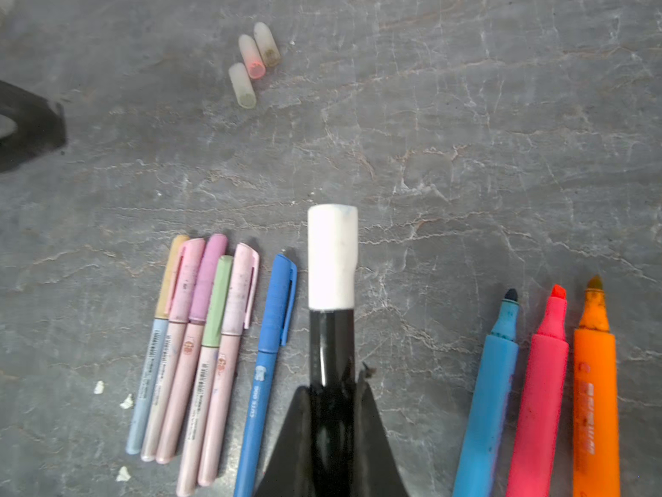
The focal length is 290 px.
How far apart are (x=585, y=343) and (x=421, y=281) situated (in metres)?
0.079

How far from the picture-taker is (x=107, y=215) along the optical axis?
0.862 feet

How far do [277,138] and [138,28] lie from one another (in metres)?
0.257

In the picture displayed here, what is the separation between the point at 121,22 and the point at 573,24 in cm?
45.8

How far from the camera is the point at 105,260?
0.250m

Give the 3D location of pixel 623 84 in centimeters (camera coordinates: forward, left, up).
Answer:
(17.7, -18.0, 9.4)

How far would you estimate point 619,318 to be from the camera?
0.150m

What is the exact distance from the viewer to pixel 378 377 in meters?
0.171

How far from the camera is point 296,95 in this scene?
9.50 inches

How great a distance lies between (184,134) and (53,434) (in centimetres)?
24.6

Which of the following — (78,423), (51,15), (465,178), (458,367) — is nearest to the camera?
(458,367)

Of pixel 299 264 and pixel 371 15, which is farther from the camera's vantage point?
pixel 371 15

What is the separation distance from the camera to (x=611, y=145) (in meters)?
0.170

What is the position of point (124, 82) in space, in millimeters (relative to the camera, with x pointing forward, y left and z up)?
(308, 226, 169)

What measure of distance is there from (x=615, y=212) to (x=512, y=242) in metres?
0.055

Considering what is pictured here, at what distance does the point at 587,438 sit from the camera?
13.2 centimetres

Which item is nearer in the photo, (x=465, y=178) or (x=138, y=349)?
(x=465, y=178)

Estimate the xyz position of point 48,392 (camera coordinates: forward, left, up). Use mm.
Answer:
(230, 225, -107)

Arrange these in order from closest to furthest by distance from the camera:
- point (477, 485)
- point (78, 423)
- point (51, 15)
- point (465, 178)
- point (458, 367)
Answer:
point (477, 485)
point (458, 367)
point (465, 178)
point (78, 423)
point (51, 15)

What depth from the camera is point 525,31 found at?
7.98 inches

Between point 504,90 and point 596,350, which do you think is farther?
point 504,90

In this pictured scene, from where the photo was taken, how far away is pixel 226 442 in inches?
7.29

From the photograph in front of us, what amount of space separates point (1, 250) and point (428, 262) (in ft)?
1.346
